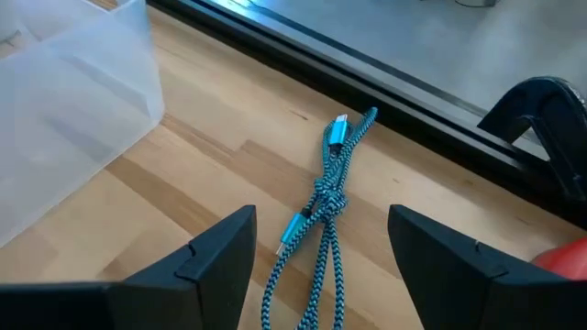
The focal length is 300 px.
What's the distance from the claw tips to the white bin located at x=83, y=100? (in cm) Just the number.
12.8
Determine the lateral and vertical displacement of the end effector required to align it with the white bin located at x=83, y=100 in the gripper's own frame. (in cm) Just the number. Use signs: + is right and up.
[-11.4, 3.6]
